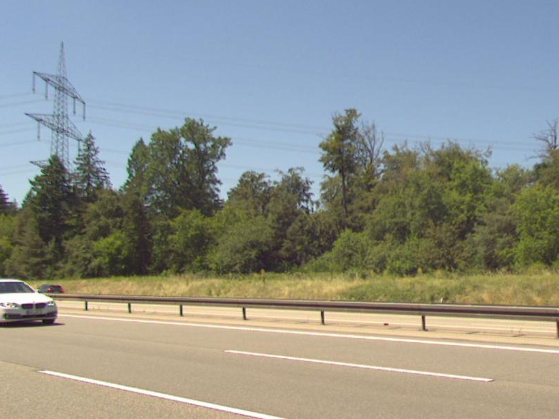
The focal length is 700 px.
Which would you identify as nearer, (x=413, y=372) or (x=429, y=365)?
(x=413, y=372)

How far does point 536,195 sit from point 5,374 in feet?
183

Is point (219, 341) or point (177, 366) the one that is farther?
point (219, 341)

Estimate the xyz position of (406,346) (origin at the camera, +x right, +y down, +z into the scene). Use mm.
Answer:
(2757, 2876, 14767)

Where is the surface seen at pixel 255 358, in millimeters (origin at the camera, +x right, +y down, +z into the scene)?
(-437, 2692, 12828)

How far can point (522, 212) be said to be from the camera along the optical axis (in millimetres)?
60446

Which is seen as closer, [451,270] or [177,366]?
[177,366]

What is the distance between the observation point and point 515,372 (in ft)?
33.2

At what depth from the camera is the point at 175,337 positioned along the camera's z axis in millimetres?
17956

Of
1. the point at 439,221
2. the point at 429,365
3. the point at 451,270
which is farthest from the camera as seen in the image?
the point at 439,221

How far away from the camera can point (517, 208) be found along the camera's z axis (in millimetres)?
61771

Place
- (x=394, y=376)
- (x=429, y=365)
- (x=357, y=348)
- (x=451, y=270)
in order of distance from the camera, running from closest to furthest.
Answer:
(x=394, y=376)
(x=429, y=365)
(x=357, y=348)
(x=451, y=270)

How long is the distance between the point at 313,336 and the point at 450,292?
28.9m

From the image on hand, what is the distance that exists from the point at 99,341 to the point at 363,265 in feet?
206

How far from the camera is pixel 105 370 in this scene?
11790 mm

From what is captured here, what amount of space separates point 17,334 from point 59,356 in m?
7.08

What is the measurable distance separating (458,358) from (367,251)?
66.4m

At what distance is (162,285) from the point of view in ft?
256

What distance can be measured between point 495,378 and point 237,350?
6.26 meters

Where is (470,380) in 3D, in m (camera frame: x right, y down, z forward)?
(2.72, 2.35, 9.54)

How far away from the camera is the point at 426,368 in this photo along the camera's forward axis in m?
10.9

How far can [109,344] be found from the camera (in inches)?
639

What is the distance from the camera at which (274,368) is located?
37.2 ft
